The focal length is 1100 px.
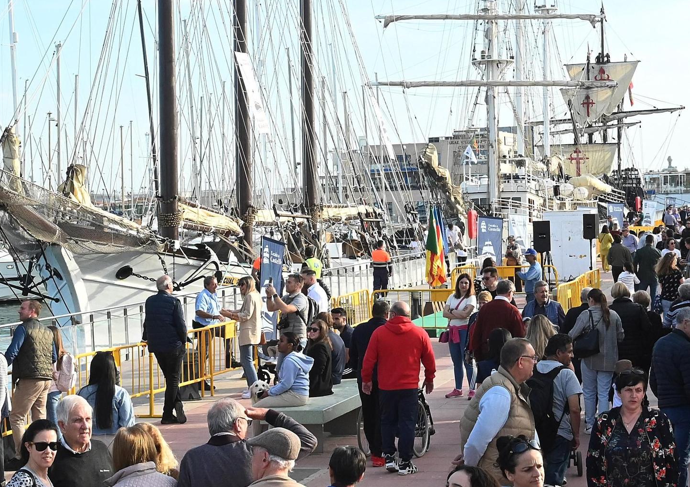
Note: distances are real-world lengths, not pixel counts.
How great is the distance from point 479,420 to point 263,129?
719 inches

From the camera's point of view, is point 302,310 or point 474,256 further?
point 474,256

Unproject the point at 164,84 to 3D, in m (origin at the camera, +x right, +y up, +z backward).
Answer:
(-3.91, 3.43, -24.00)

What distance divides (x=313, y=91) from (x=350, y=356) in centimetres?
2535

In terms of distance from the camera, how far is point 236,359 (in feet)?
59.1

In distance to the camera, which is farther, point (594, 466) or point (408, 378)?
point (408, 378)

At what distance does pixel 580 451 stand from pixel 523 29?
231ft

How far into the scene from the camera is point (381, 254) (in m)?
26.2

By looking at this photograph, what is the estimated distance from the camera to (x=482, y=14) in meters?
56.3

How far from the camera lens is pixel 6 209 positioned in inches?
941

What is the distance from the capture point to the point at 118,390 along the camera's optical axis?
808cm

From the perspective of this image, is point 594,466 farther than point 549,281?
No

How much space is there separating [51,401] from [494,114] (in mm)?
47236

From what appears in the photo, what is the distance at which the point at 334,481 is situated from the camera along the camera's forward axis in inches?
213

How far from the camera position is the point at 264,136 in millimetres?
35820

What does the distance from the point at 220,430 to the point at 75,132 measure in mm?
25364

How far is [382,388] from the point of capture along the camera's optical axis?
10.0 m

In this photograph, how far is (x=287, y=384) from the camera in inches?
422

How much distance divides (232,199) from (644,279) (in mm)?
21279

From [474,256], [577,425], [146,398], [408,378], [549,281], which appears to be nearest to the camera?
[577,425]

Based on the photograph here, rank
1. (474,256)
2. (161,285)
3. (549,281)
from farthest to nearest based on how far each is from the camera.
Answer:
(474,256) → (549,281) → (161,285)

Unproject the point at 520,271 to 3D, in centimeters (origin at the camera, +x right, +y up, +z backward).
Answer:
(345, -55, -2166)

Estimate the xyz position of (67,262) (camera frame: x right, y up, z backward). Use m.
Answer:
(-6.33, -0.42, -25.25)
